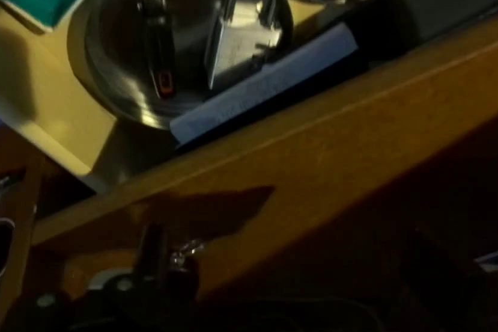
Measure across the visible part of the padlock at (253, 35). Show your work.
Physical size ≈ 4.3 cm
Opposite edges: (215, 23), (280, 44)
Size in the image = √((280 − 215)² + (44 − 23)²) = 68 px
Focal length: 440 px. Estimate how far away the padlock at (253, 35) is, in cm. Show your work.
Depth = focal length × physical size ÷ size in the image = 440 × 4.3 ÷ 68 = 27.8 cm
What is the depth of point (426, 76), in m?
0.17
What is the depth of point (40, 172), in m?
0.28
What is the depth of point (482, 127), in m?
0.20
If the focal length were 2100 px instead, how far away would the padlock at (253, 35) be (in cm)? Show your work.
Depth = focal length × physical size ÷ size in the image = 2100 × 4.3 ÷ 68 = 132.8 cm
